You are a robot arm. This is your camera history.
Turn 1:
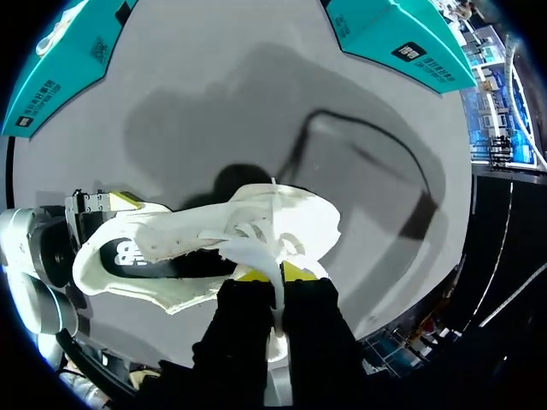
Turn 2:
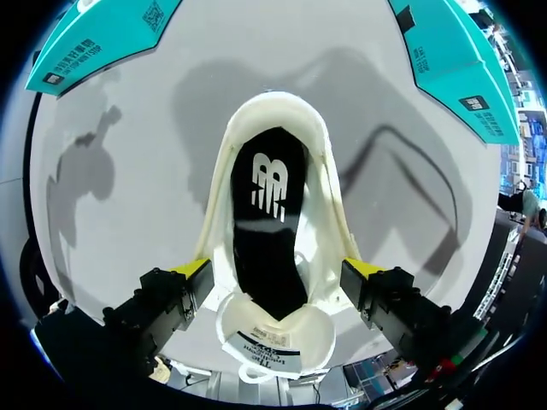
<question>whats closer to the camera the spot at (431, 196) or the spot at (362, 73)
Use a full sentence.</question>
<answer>In this photo, of the spot at (431, 196) and the spot at (362, 73), the one closer to the camera is the spot at (362, 73).</answer>
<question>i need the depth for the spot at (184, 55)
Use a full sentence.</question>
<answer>The spot at (184, 55) sits 15.6 centimeters from the camera.</answer>
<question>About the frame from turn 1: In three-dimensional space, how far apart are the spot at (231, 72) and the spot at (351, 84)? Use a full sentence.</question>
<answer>The actual distance between the spot at (231, 72) and the spot at (351, 84) is close to 18.1 centimeters.</answer>
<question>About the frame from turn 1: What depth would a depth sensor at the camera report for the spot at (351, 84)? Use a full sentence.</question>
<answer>The estimated depth of the spot at (351, 84) from the camera is 22.7 centimeters.</answer>
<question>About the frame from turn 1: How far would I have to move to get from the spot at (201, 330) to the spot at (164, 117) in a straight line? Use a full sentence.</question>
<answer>The spot at (164, 117) lies at a distance from the spot at (201, 330) of about 33.0 centimeters.</answer>
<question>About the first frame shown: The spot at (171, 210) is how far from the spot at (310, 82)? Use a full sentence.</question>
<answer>The real-world distance between the spot at (310, 82) and the spot at (171, 210) is approximately 25.1 centimeters.</answer>
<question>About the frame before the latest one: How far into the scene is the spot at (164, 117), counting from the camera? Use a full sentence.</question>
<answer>The depth of the spot at (164, 117) is 18.0 centimeters.</answer>
